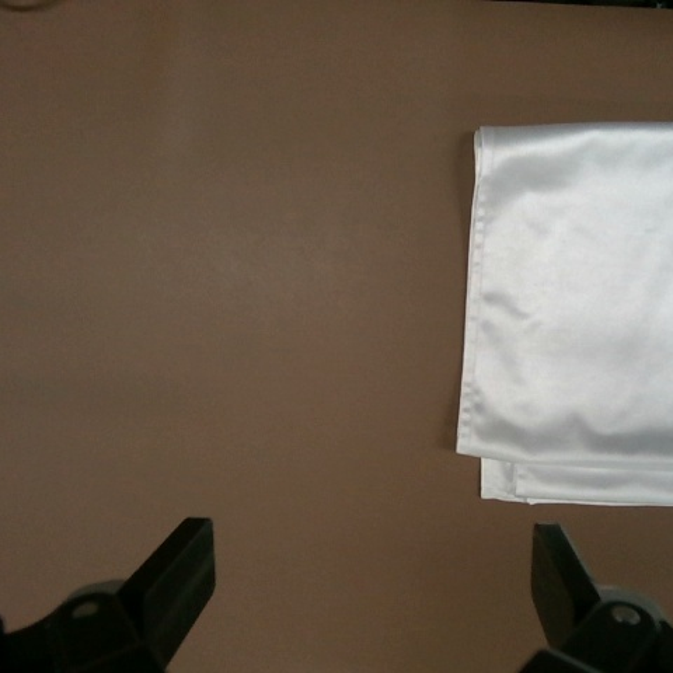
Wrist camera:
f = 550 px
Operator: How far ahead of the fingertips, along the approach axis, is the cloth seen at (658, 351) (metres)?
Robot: Approximately 0.35 m
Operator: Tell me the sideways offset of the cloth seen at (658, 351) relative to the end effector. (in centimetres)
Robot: Right: 25 cm
